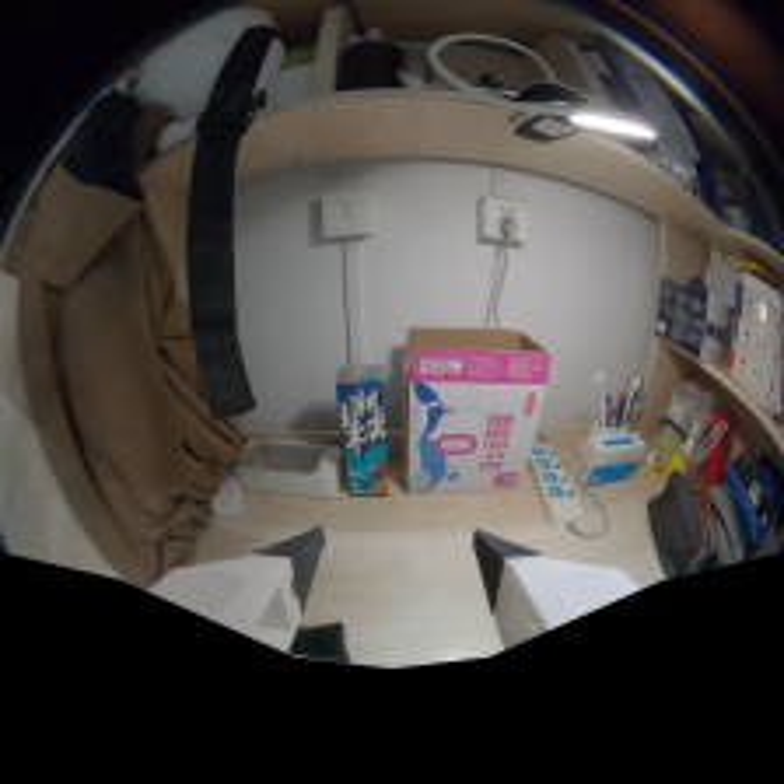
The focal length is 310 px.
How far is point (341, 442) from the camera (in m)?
0.660
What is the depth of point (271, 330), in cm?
60.3
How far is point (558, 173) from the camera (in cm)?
39.4
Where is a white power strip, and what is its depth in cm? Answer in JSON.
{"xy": [561, 484], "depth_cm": 50.0}
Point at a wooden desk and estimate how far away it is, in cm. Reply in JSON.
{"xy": [411, 523], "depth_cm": 49.1}
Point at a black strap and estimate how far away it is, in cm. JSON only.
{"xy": [222, 264], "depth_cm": 23.3}
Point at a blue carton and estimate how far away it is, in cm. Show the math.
Pixel: (362, 435)
Edge pixels: (343, 432), (381, 429)
Apparent size = sqrt((381 - 343)^2 + (432 - 429)^2) = 38 px
Physical size: about 6.1 cm
Depth = focal length * physical size / apparent size = 310 * 6.1 / 38 = 49.8 cm
